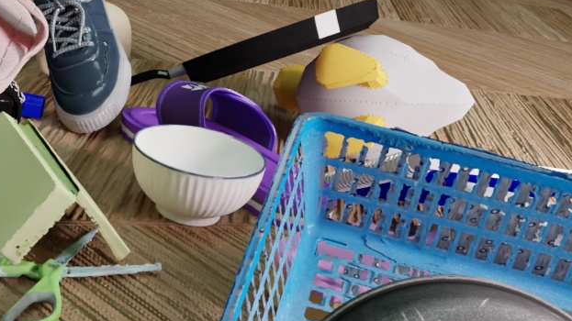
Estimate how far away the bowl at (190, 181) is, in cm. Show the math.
Edge pixels: (132, 168), (265, 168)
Actual size across the line of sight ≈ 11.7 cm
Size in the image = 265 − 132 = 133 px
Focal length ≈ 840 px
Distance from the camera = focal length × actual size / size in the image = 840 × 11.7 / 133 = 73.9 cm
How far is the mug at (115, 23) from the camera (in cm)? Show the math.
Edge pixels: (36, 56), (132, 35)
Actual size across the line of sight ≈ 12.0 cm
Size in the image = √((132 − 36)² + (56 − 35)²) = 98 px
Distance from the camera = focal length × actual size / size in the image = 840 × 12.0 / 98 = 102.9 cm
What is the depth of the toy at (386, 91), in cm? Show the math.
Edge pixels: (280, 69), (474, 102)
Actual size across the line of sight ≈ 22.9 cm
Size in the image = √((474 − 280)² + (102 − 69)²) = 197 px
Distance from the camera = focal length × actual size / size in the image = 840 × 22.9 / 197 = 97.6 cm
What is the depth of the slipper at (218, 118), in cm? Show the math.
Edge pixels: (123, 110), (268, 195)
Actual size across the line of sight ≈ 16.9 cm
Size in the image = √((268 − 123)² + (195 − 110)²) = 168 px
Distance from the camera = focal length × actual size / size in the image = 840 × 16.9 / 168 = 84.5 cm
